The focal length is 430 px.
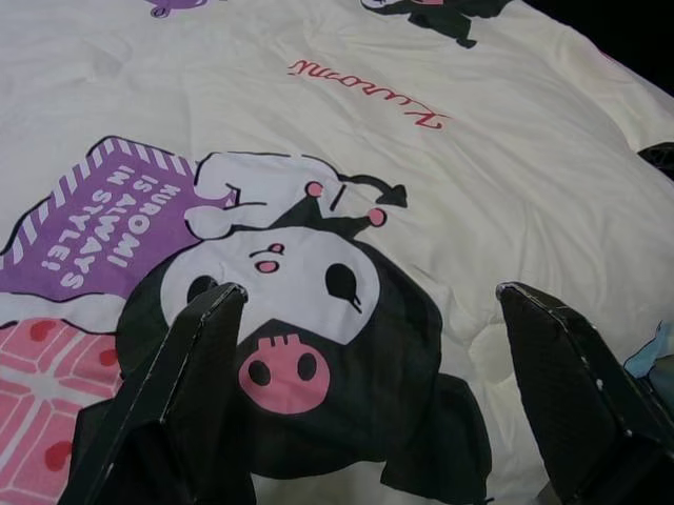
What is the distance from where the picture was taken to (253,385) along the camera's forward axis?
177mm

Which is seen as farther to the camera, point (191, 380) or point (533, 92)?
point (533, 92)

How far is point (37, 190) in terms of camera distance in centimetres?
22.3

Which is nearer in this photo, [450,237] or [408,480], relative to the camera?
[408,480]

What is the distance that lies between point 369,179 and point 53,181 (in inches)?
6.92

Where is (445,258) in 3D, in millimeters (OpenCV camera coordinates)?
(59, 3, 239)

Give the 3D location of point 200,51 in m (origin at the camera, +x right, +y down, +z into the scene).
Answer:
(-0.119, -0.172, 0.364)

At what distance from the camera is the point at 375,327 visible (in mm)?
204

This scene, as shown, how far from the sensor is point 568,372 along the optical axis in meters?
0.08

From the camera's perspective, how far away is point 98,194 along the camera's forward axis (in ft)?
0.74

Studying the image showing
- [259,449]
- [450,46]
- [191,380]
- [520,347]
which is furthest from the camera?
[450,46]

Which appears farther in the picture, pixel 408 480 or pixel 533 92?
pixel 533 92

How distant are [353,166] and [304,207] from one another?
51 millimetres

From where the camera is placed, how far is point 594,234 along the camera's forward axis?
0.27m

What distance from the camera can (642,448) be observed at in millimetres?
63

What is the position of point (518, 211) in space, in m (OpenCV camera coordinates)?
(0.112, -0.026, 0.270)

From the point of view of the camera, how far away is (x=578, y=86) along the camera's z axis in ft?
1.23

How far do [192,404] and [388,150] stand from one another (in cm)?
24.0

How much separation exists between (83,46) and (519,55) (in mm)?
382

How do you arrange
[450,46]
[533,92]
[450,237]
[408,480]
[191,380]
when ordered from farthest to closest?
[450,46], [533,92], [450,237], [408,480], [191,380]

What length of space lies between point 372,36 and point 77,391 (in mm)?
377

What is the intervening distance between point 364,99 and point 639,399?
0.30 meters

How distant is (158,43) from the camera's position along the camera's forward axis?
37.0 centimetres
